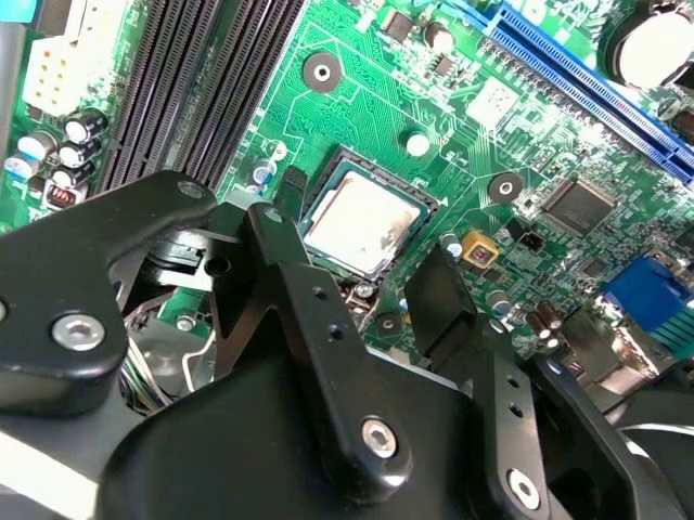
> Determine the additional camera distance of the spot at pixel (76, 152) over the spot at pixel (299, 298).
Depth difference is 5.1 cm.
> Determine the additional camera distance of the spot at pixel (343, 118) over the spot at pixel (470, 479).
Depth difference is 6.8 cm.
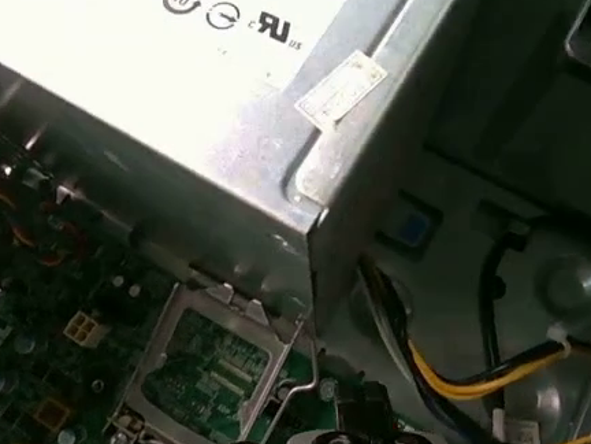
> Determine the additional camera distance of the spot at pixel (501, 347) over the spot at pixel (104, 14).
Depth difference is 12.5 cm.
